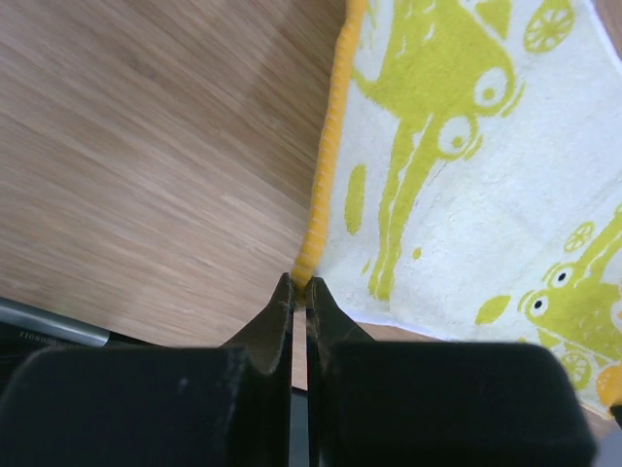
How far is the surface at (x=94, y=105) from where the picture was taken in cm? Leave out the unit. 18.1
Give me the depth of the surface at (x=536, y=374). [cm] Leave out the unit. 3.3
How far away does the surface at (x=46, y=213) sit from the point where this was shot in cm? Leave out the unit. 19.8
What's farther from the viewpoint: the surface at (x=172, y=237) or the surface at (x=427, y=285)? surface at (x=427, y=285)
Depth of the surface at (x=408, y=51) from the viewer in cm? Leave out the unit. 21.4
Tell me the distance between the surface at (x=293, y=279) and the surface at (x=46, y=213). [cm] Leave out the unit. 14.9
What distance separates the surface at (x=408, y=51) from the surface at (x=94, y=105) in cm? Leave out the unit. 16.8
